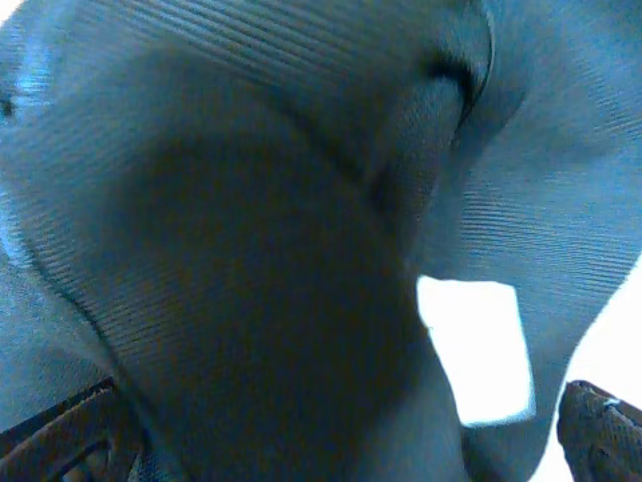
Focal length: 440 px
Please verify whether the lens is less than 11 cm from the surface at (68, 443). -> yes
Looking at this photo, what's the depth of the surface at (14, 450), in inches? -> Looks like 2.5 in.
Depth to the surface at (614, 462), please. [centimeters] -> The depth is 7.5 cm.
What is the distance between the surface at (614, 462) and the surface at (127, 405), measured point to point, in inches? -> Close to 3.7 in.
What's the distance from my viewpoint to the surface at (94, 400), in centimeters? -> Looks like 8.0 cm.
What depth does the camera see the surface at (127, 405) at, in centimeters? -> That's 9.1 cm.
